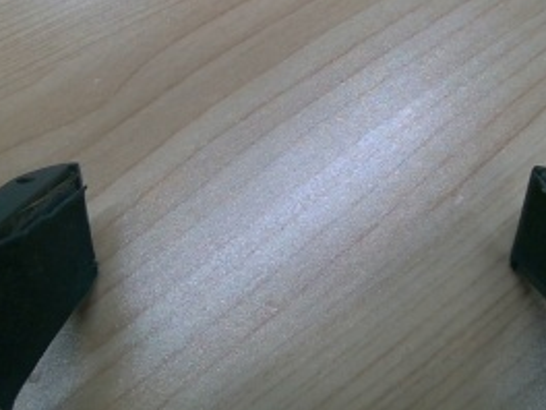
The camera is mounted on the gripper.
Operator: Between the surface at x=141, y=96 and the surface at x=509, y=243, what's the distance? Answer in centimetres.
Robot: 9.6 cm
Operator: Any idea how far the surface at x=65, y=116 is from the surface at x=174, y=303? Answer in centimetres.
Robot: 5.5 cm
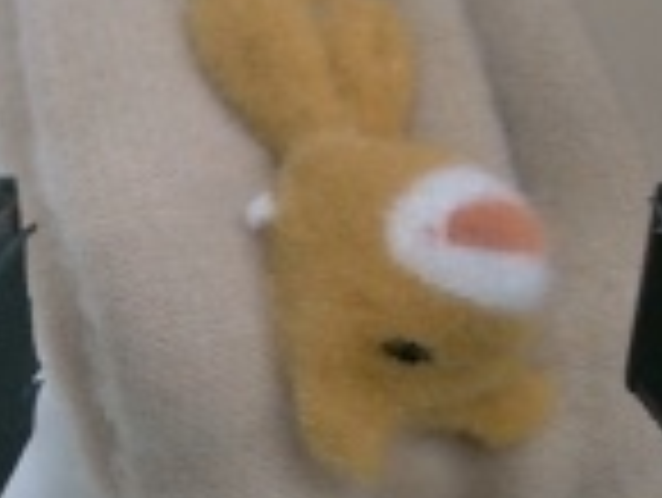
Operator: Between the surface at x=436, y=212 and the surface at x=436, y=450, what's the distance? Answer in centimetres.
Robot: 3.2 cm
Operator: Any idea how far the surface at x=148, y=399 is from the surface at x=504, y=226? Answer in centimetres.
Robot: 4.6 cm
